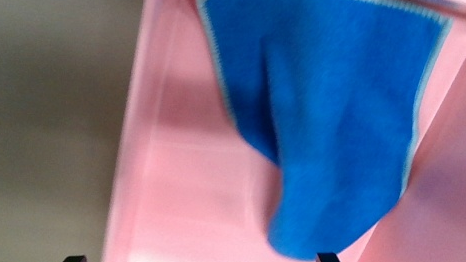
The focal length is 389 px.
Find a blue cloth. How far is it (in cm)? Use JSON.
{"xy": [327, 107], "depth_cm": 26.0}
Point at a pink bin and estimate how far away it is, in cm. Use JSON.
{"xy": [198, 208], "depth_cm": 34.7}
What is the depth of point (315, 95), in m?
0.26
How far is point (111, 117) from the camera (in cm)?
30.6
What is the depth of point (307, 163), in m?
0.28
